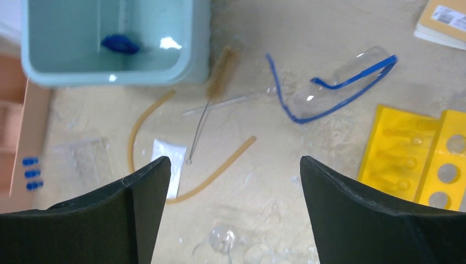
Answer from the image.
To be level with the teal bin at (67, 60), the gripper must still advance two hundred millimetres.
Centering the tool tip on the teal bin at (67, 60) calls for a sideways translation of two hundred thirty millimetres left.
